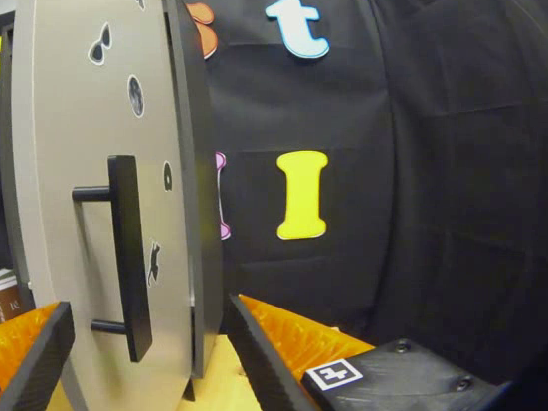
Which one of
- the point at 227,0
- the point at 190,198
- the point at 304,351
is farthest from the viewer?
the point at 227,0

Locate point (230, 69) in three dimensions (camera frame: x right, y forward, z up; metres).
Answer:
(-0.048, 0.392, 0.205)

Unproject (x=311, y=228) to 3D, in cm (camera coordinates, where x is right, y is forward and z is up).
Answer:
(5.5, 44.9, -3.6)

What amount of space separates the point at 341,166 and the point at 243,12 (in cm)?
28.4

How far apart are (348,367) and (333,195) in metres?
0.379

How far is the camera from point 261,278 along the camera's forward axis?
17.61 inches

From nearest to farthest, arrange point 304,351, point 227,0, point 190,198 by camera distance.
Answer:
point 304,351 → point 190,198 → point 227,0

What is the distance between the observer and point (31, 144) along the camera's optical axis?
2.61 inches

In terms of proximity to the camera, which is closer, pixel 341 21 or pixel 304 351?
pixel 304 351

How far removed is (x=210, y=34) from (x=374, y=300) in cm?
51.7

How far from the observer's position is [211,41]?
37.9cm

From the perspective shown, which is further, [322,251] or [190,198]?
[322,251]

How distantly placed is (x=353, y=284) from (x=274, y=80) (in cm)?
35.5

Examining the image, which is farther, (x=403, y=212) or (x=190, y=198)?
(x=403, y=212)

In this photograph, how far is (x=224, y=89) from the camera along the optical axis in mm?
394

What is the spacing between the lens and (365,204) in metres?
0.460

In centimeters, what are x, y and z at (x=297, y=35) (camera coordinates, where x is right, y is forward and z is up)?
(5.6, 40.5, 26.7)

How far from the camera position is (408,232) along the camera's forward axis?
44.7cm

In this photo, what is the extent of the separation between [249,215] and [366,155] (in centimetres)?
19.4

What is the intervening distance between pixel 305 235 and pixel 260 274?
8.7 centimetres

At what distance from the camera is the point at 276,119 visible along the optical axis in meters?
0.416

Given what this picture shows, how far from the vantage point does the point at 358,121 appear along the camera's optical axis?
0.440 meters

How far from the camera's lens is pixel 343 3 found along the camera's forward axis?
414mm
